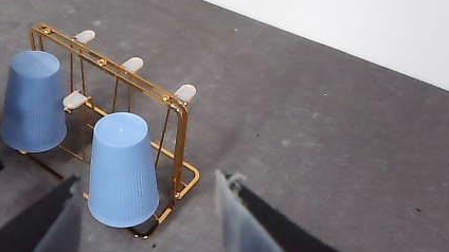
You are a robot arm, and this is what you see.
the ribbed blue cup at (x=123, y=183) real width (cm) = 6.7
the ribbed blue cup at (x=123, y=183) span (cm) = 12.3
sensor-to-ribbed blue cup at (x=123, y=183) distance (cm) = 48.7
